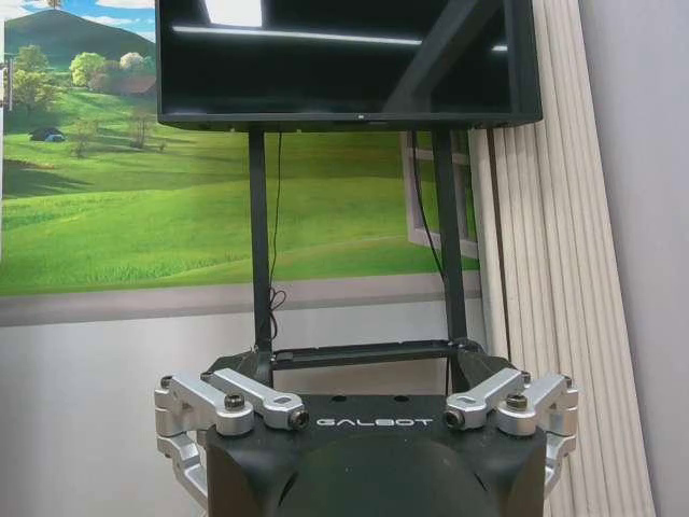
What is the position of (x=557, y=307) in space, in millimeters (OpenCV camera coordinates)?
(584, 125, 1115)

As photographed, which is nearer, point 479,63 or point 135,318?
point 479,63

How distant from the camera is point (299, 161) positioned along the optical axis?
1.243 metres

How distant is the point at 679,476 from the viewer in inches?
40.03

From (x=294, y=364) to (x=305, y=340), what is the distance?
0.296 m

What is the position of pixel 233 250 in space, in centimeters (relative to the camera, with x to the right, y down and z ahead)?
(-30.1, -2.9, 120.6)

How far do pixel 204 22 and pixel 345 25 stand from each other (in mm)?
338

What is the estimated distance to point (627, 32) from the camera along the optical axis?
1099 mm

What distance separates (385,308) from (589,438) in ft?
2.044

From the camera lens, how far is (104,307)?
1.166 meters

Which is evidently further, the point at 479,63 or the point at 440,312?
the point at 440,312

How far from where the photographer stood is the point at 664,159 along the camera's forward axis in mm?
1009

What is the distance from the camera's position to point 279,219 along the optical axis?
1223 mm

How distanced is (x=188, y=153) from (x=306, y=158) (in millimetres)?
341

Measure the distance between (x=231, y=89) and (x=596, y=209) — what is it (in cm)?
101.0

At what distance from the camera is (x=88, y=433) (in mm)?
1131

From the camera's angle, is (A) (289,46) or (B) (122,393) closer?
(A) (289,46)

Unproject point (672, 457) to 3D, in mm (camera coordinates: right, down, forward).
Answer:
(829, 488, 1034)

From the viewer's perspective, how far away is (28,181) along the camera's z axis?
1.184 meters

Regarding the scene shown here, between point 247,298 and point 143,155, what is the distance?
0.513 metres

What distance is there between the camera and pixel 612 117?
1.161 meters
